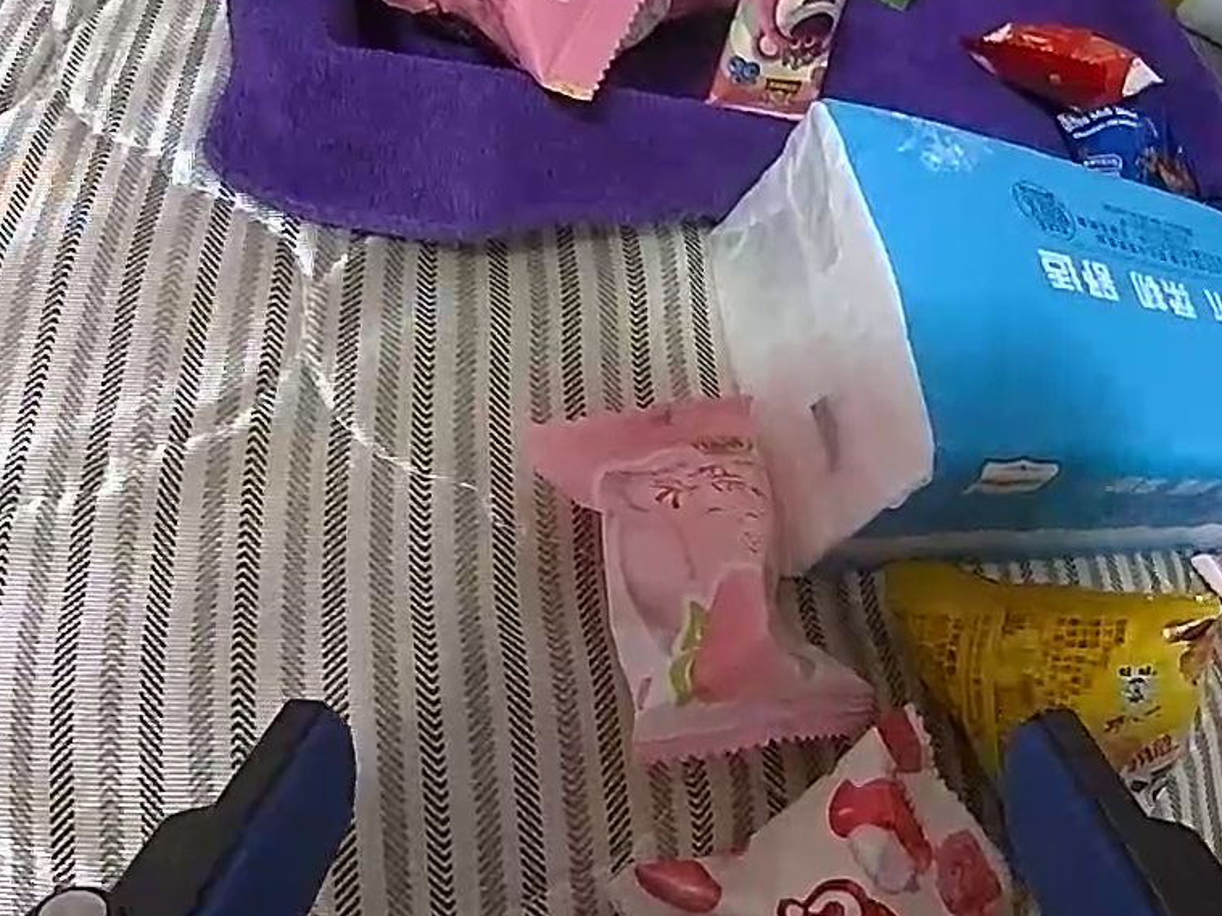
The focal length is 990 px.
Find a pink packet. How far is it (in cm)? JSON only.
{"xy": [707, 583], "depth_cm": 16.4}
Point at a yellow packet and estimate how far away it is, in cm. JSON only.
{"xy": [1047, 649], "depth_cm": 17.3}
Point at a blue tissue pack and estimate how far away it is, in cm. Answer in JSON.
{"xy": [1065, 361], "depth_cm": 17.7}
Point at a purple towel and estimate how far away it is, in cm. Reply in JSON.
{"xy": [372, 116], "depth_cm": 18.0}
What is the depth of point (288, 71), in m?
0.175
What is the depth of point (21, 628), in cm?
14.1
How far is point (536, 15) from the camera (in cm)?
17.8
